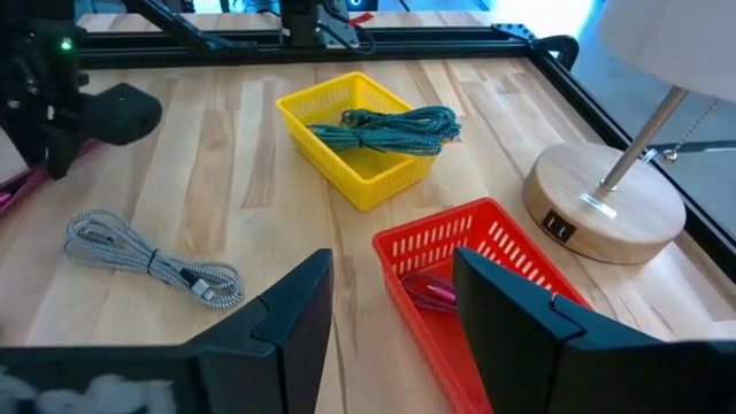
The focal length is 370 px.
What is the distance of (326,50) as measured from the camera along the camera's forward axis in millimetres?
547

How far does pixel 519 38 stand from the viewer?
0.602 metres

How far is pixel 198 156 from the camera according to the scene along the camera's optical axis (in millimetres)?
406

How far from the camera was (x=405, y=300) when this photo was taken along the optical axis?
0.808 ft

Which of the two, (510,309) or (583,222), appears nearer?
(510,309)

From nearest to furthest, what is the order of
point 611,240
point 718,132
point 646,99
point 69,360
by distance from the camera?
1. point 69,360
2. point 611,240
3. point 718,132
4. point 646,99

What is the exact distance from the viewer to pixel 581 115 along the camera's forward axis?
0.500 metres

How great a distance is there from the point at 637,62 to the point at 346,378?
285mm

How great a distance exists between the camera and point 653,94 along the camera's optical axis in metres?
2.236

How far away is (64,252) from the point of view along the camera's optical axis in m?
0.311

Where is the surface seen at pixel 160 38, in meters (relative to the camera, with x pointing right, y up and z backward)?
(-0.299, 0.242, -0.539)

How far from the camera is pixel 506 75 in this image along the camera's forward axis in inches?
22.12

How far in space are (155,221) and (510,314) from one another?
1.139 feet

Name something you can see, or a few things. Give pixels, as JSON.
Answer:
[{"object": "red basket", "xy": [458, 361]}]

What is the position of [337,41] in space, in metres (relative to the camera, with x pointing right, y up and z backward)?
(-0.042, 0.241, -0.552)

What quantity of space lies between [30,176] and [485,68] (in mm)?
583

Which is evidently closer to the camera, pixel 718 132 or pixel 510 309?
pixel 510 309

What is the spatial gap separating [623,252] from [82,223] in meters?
0.468
